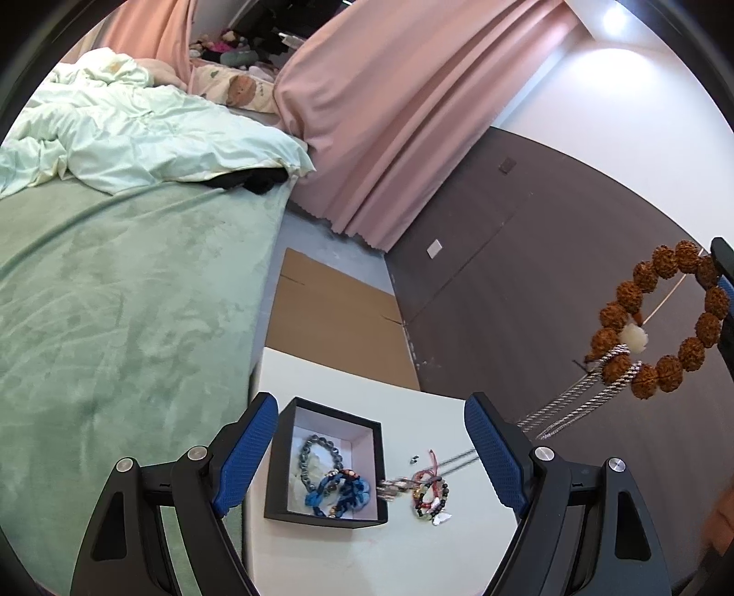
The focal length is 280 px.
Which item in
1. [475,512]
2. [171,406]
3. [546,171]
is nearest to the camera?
[171,406]

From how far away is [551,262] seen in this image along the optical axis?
2.776ft

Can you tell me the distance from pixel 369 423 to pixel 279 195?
626mm

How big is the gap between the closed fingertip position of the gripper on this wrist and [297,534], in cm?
20.4

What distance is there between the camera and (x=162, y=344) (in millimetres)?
255

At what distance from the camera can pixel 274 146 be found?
620 mm

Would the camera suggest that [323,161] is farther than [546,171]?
Yes

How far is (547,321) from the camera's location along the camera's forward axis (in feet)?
2.647

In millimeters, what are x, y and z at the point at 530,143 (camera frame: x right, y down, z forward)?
(810, -884, 1051)

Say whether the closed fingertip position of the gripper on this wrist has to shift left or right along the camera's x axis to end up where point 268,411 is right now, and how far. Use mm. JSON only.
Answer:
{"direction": "left", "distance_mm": 39}

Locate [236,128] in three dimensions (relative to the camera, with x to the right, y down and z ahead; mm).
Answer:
(-379, -544, 606)

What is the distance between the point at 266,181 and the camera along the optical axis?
609 millimetres

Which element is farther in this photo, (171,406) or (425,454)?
(425,454)

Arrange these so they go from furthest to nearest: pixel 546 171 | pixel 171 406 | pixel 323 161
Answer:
pixel 323 161, pixel 546 171, pixel 171 406

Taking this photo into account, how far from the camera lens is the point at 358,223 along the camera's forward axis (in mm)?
1670

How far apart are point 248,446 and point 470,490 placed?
42.2 cm

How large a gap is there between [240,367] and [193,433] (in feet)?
0.352

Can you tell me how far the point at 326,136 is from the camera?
4.235 feet

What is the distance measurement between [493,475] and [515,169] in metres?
1.463

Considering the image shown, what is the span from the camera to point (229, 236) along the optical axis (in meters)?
0.452

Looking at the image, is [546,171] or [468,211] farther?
[468,211]

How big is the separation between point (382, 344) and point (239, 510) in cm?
109.1

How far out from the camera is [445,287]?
4.269 ft

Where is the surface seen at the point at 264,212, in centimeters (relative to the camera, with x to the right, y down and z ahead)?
(-23.9, -24.1, 58.0)

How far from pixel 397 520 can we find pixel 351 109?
1627 mm

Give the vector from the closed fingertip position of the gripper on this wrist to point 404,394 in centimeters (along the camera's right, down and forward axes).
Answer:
(5.8, 8.8, 31.7)

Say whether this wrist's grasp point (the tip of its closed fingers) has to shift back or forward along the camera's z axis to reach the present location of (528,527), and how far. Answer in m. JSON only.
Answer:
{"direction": "back", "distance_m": 0.086}
